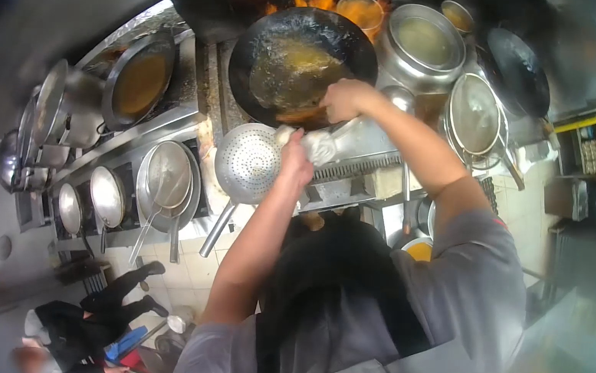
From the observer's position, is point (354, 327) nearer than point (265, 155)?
Yes

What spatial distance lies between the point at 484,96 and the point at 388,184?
44.0cm

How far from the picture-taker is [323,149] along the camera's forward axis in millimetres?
525

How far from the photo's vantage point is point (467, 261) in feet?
0.604

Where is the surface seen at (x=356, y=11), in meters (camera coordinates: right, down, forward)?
(0.191, -0.579, 0.603)

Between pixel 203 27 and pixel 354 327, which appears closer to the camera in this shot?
pixel 354 327

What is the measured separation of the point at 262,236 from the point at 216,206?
15.97 inches

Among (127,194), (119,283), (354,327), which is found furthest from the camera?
(119,283)

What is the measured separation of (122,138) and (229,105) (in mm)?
491

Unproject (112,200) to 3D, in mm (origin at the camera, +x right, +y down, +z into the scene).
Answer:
(-821, 59, 798)

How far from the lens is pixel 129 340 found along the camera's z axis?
99.8cm

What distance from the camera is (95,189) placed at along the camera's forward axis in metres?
0.769

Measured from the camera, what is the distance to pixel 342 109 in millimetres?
427

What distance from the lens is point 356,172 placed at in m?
0.788

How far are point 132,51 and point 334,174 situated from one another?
94.0 centimetres

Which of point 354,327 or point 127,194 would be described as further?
point 127,194

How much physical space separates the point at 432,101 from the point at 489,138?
0.890ft

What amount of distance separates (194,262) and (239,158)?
110.4 cm

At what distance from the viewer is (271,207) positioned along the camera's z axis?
1.461 feet

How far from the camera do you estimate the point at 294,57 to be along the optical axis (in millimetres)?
691

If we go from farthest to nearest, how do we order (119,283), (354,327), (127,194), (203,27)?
(119,283) > (127,194) > (203,27) > (354,327)

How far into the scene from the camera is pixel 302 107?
0.647 metres

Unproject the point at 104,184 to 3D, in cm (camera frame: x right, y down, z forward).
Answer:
(-84.6, -0.9, 76.8)
